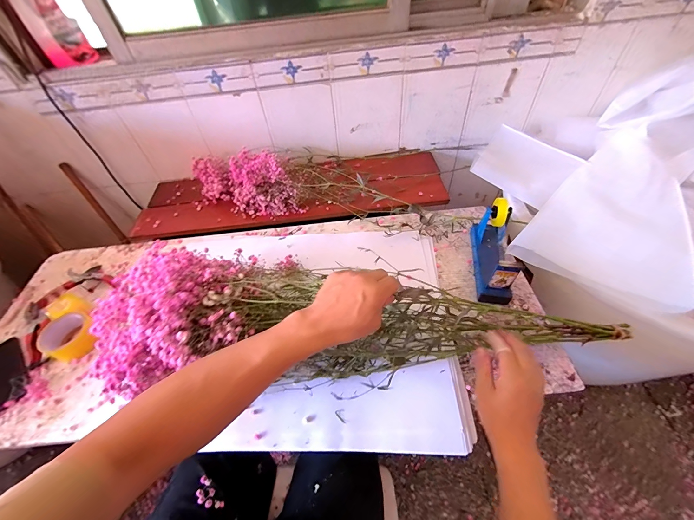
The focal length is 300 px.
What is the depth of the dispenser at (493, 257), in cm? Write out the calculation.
Opposite edges: (494, 199), (508, 303)
True span ≈ 22.2 cm
Apparent span = √((508 − 494)² + (303 − 199)²) = 105 px
Distance from the camera = focal length × true span / apparent span = 300 × 22.2 / 105 = 63.4 cm
